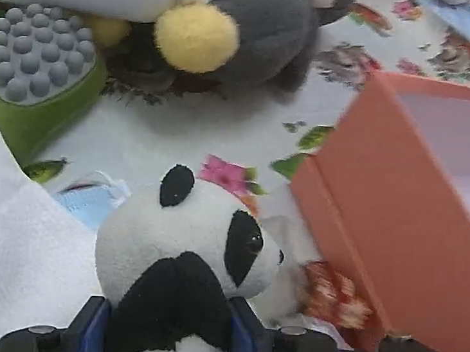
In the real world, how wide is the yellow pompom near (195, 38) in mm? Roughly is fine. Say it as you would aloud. fifty-six millimetres
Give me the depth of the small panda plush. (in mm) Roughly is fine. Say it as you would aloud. one hundred forty-two millimetres
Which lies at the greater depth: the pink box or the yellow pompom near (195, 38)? the yellow pompom
